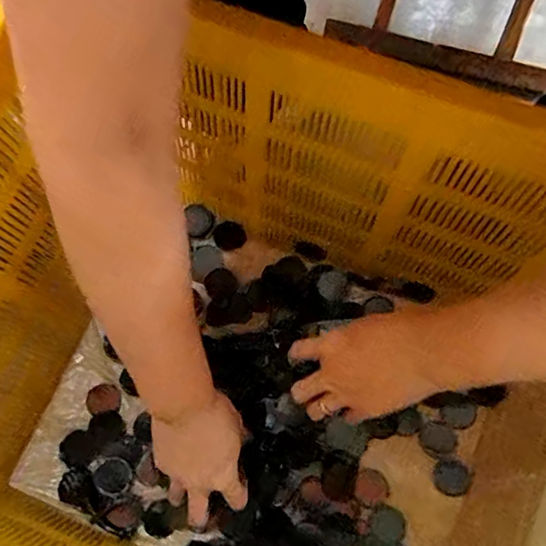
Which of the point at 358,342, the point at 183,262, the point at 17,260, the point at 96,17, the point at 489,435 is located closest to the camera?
the point at 96,17

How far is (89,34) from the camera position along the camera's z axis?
0.23m

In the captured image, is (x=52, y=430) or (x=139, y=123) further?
(x=52, y=430)

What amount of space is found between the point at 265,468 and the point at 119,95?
386mm

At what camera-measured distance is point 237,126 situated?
0.43m

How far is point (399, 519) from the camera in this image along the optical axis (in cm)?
49.5

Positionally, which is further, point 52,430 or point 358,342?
point 52,430

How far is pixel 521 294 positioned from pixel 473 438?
248 mm

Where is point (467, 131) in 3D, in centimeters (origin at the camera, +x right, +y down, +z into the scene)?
(12.5, -9.1, 33.7)

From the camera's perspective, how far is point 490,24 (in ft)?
2.29

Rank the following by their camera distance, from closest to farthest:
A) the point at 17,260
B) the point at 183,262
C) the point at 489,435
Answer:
the point at 183,262 < the point at 17,260 < the point at 489,435

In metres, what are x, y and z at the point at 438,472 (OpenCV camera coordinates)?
(0.161, 0.193, 0.507)

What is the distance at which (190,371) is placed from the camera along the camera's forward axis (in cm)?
38.2

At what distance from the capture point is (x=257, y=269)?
559 mm

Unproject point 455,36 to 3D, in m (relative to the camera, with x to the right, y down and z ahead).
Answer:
(0.245, -0.317, 0.701)

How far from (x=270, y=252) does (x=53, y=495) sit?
32.8cm

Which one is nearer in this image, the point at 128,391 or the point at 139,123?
the point at 139,123

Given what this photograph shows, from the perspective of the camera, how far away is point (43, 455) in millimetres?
520

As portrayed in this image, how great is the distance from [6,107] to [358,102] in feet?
0.83

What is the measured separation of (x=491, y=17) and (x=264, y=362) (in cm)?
55.0

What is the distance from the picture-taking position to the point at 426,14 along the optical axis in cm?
69.8

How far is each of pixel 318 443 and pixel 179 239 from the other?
0.940 ft

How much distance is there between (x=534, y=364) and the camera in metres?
0.31
